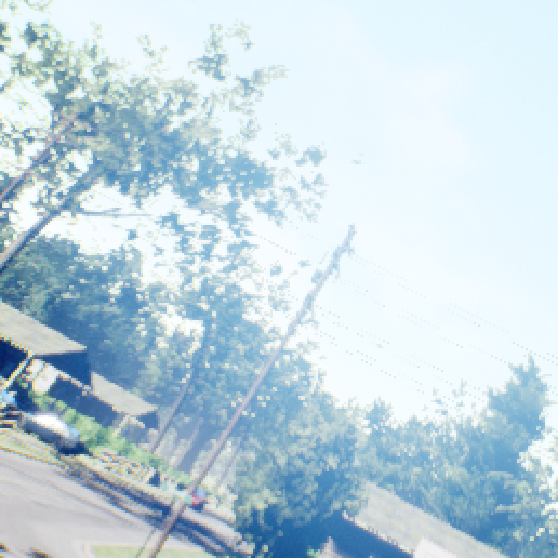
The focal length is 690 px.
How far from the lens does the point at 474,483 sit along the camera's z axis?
44789mm

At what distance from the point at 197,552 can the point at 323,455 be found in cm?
1396

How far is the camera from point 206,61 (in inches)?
1314

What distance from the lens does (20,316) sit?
60.2m

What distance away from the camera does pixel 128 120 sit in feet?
101

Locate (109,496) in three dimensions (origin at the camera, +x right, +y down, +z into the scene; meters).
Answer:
(-7.78, 10.67, 37.43)

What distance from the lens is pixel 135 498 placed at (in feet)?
144

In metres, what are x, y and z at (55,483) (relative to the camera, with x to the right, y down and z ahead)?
(-8.53, 8.22, 31.19)

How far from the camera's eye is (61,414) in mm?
62907

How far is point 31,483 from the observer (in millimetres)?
27566

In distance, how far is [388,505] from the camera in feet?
120

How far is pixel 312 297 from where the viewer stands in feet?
75.5

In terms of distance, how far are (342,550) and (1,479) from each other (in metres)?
16.0

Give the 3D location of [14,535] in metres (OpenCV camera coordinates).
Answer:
(-5.66, 5.76, 17.65)
